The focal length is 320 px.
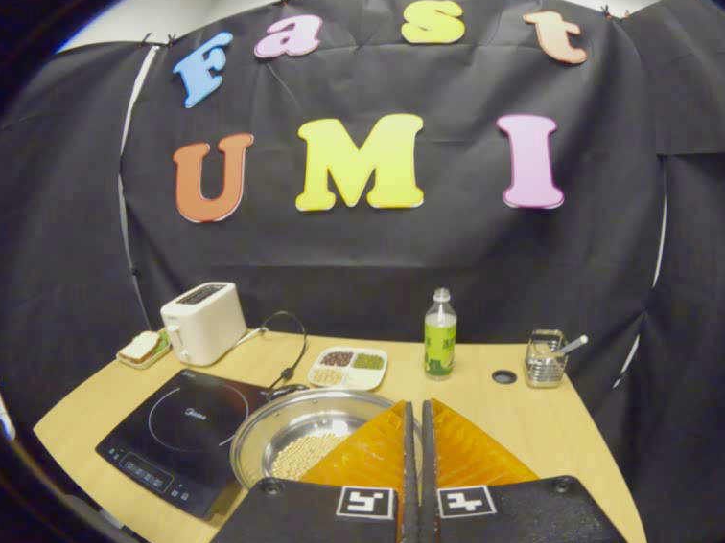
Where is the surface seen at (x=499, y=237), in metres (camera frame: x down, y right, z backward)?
(-0.107, 0.365, -0.769)

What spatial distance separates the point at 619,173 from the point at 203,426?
1.181 m

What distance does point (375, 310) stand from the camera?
89.9cm

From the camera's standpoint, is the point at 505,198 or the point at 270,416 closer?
the point at 270,416

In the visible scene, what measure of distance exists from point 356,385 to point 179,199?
878mm

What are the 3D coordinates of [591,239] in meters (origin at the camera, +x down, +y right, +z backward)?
(-0.111, 0.636, -0.691)

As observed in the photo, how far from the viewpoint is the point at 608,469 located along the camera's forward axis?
254 millimetres

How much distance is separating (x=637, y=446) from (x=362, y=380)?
94.1cm

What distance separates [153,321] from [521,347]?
126.4cm

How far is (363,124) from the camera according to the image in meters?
0.797

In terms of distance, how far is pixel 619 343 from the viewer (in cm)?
72.0

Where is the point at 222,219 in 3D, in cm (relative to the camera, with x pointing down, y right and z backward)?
(-19.0, -46.0, -91.6)

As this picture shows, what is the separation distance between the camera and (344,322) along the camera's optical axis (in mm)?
925

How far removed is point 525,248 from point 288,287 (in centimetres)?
70.6

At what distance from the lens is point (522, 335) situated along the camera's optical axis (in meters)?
0.812

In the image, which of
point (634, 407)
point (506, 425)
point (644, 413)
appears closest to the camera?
point (506, 425)

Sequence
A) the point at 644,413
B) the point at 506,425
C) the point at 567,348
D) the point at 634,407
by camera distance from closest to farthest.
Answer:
1. the point at 506,425
2. the point at 567,348
3. the point at 644,413
4. the point at 634,407

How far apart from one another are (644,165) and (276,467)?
1.197m

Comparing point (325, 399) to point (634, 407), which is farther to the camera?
point (634, 407)

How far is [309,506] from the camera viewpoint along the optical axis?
57mm

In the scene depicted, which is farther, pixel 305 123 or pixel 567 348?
pixel 305 123

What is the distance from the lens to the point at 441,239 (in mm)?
812

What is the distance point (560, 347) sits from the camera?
518 millimetres
